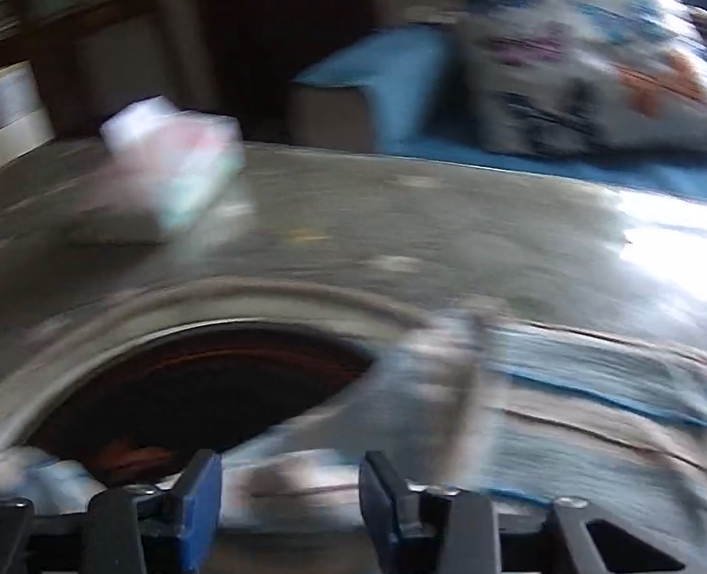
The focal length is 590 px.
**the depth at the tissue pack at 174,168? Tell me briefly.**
43.8 cm.

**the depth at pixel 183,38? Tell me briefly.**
232.7 cm.

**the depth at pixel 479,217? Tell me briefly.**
41.0 cm.

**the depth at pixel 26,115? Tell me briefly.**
382.5 cm.

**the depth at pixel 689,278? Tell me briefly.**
32.6 cm.

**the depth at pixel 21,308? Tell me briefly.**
39.0 cm.

